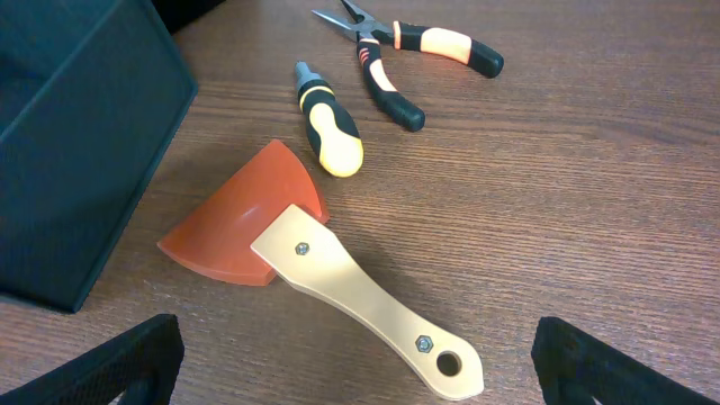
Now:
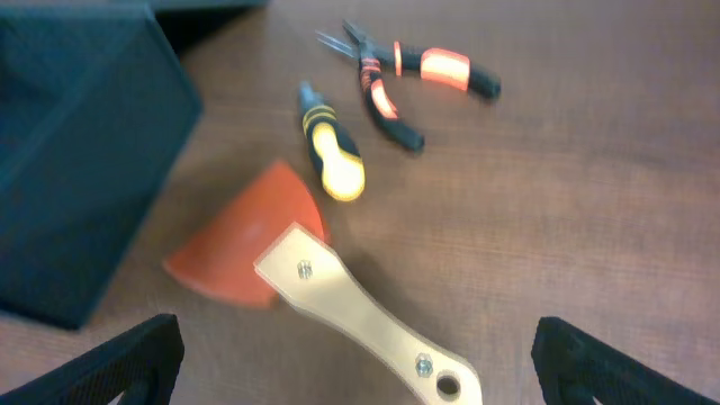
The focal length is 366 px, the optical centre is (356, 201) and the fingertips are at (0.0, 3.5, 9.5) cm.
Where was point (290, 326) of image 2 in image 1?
[288, 306]
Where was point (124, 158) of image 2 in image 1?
[116, 136]
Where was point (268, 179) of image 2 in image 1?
[265, 157]
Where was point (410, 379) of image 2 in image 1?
[409, 354]
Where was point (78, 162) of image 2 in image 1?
[66, 140]
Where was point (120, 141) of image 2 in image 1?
[111, 118]
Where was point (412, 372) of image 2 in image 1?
[411, 348]
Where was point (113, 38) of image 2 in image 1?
[99, 9]
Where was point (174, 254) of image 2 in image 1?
[170, 235]
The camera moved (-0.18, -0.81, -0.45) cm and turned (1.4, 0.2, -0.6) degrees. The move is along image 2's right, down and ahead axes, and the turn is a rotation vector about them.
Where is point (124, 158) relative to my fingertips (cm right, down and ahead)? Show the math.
Same point in image 1: (116, 136)
Lens distortion: small
Without the rotation = (116, 136) rotated by (-1.4, -0.2, 0.6) degrees = (116, 143)
Parallax in y = 143 - 158 = -15 px
Pixels from centre = 143 - 201 = -58 px
Depth = (focal length * move down - pixels from centre * move ahead) / parallax = (366 * (-0.81) - (-58) * (-0.45)) / (-15) = (-296.46 - 26.1) / (-15) = -322.56 / (-15) = 21.5 cm
Right of the camera ≈ -13.8 cm
Down from the camera ≈ -2.6 cm
Offset = (right, down, depth) - fingertips = (-13.8, -2.6, 21.5) - (0.0, 3.5, 9.5) = (-13.8, -6.1, 12.0) cm
Between the fingers? no
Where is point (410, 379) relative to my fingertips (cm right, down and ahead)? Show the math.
Same point in image 1: (409, 354)
Lens distortion: small
Without the rotation = (409, 354) rotated by (-1.4, -0.2, 0.6) degrees = (407, 365)
Parallax in y = 365 - 379 = -14 px
Pixels from centre = 365 - 201 = 164 px
Depth = (focal length * move down - pixels from centre * move ahead) / parallax = (366 * (-0.81) - 164 * (-0.45)) / (-14) = (-296.46 - (-73.8)) / (-14) = -222.66 / (-14) = 15.9 cm
Right of the camera = (x - centre x) * depth / focal length = (410 - 356) * 15.9 / 366 = 2.3 cm
Down from the camera = (y - centre y) * depth / focal length = (379 - 201) * 15.9 / 366 = 7.7 cm
Offset = (right, down, depth) - fingertips = (2.3, 7.7, 15.9) - (0.0, 3.5, 9.5) = (2.3, 4.2, 6.4) cm
Between the fingers? no
